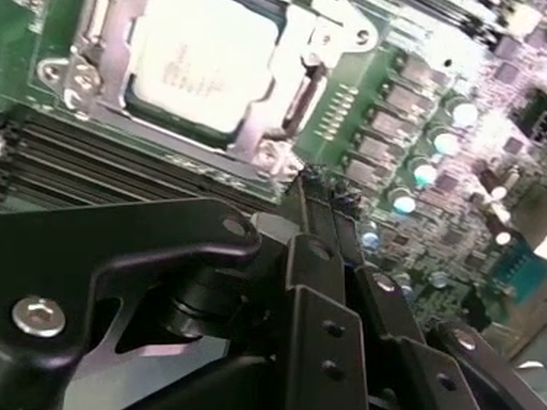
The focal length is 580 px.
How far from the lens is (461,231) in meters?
0.242

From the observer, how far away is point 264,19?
19.1 centimetres

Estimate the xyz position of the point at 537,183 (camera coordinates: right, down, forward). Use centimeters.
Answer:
(10.4, -0.8, 22.9)

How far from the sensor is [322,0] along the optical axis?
19.5 centimetres

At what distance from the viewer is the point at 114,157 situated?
0.219 m

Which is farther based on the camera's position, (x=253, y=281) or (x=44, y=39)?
(x=44, y=39)

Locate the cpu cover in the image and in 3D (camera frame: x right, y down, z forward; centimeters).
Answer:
(310,86), at (1.3, -4.1, 20.6)

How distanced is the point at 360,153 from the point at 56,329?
16.7cm

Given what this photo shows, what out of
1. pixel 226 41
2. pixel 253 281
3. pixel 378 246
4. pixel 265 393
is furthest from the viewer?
pixel 378 246

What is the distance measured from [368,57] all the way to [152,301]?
13.3cm

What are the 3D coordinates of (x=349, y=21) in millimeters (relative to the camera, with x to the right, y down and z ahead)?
(25, -61, 198)

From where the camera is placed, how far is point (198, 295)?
0.105m

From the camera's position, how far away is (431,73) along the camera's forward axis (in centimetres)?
20.6

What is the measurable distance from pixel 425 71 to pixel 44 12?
13.0 centimetres

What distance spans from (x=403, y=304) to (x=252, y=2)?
0.385 ft

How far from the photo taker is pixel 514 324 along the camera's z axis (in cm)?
23.9

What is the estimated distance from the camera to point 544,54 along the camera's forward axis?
20.6 cm
